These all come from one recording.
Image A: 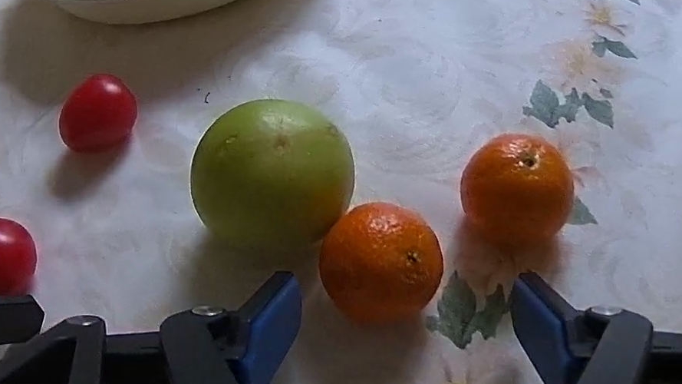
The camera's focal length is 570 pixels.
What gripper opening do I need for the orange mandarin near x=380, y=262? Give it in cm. 3.5 cm
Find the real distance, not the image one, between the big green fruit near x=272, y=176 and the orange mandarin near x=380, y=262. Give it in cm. 3.7 cm
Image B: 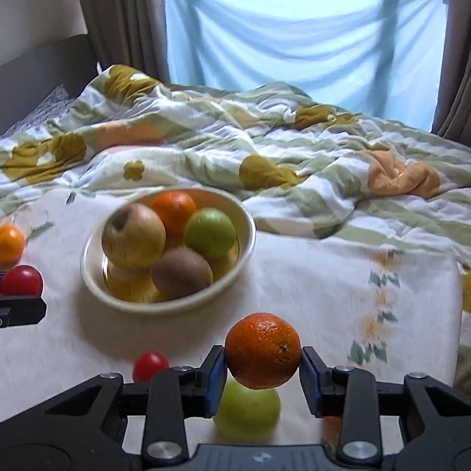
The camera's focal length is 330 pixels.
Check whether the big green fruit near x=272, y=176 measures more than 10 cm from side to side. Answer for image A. no
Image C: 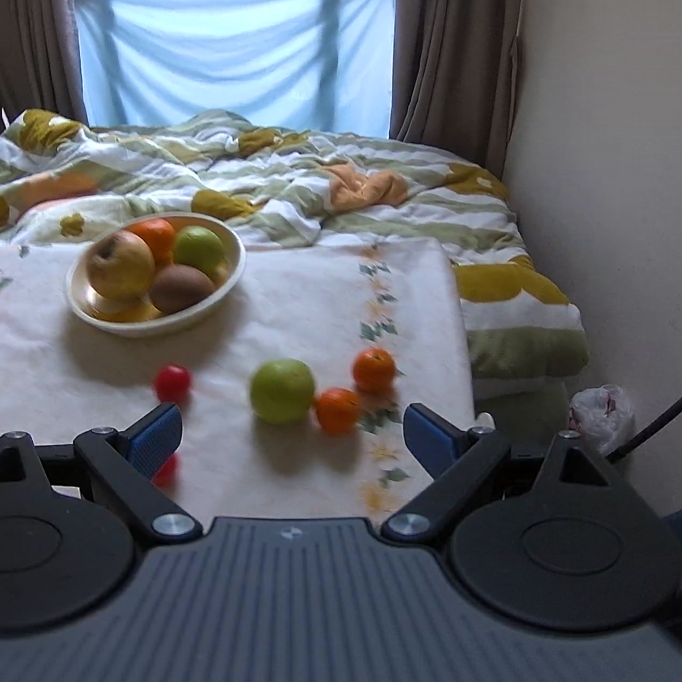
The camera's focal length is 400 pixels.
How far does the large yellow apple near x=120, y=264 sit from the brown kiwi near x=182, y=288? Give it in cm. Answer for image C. 6.6 cm
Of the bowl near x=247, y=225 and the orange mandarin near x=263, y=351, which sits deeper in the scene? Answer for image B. the bowl
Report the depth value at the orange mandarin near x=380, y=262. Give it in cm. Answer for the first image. 15.1 cm
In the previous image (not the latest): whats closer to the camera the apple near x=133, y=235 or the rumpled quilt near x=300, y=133 the apple
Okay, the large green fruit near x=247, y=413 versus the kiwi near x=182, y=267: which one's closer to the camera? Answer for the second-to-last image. the large green fruit
